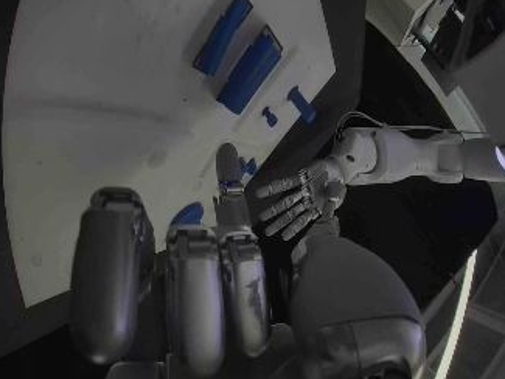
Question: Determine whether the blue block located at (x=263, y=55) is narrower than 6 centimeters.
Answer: Yes.

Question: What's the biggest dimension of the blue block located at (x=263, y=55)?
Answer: Roughly 6.8 centimeters.

